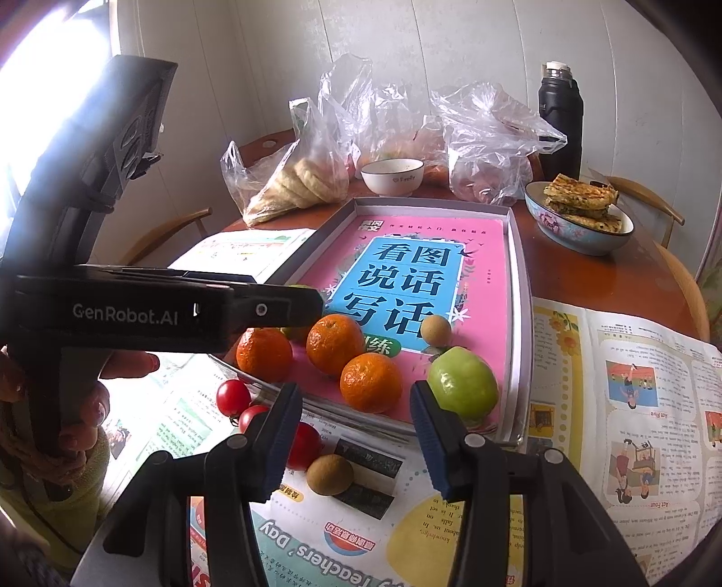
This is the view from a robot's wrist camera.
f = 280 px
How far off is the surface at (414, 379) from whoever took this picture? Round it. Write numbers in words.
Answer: Nineteen centimetres
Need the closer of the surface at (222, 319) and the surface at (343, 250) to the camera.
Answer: The surface at (222, 319)
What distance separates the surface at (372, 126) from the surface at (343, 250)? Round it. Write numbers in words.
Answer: Twenty-nine centimetres
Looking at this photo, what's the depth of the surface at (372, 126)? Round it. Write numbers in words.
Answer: Forty-three centimetres
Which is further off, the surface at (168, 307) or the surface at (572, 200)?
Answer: The surface at (572, 200)
